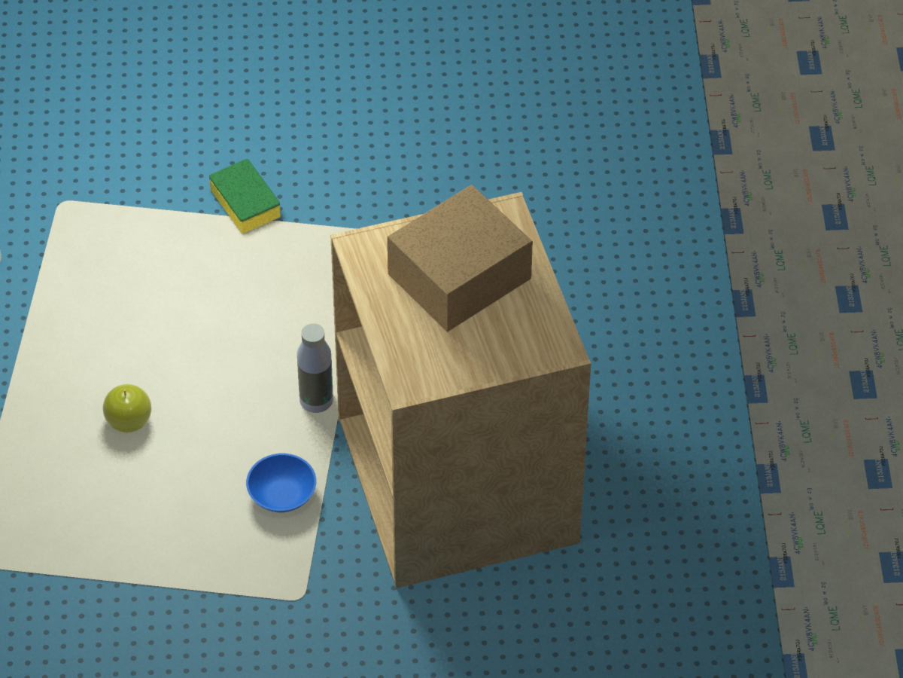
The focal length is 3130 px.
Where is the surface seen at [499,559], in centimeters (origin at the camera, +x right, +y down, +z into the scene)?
(6.1, 28.0, 398.7)

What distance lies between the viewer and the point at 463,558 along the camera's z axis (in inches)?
155.96

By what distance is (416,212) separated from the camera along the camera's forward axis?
435.1cm

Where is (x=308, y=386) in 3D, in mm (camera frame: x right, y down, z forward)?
(-187, 62, 4095)

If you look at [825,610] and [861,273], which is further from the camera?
[861,273]

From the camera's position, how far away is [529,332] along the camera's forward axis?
3.741 m

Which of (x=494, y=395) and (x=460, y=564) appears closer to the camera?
(x=494, y=395)

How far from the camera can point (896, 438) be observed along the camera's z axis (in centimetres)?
495.4

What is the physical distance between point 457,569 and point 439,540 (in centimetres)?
7.9

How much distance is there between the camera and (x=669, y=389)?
4163 millimetres

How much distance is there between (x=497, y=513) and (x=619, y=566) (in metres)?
0.193

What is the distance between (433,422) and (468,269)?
0.186 meters

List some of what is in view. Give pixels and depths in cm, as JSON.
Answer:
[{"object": "box", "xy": [459, 258], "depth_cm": 371.8}, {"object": "bowl", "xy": [281, 482], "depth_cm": 406.3}]

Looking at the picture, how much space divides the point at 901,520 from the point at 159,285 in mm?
1292

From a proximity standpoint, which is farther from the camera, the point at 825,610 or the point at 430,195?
the point at 825,610

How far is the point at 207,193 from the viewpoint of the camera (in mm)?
4371

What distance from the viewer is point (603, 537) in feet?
13.183

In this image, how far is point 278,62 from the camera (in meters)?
4.523
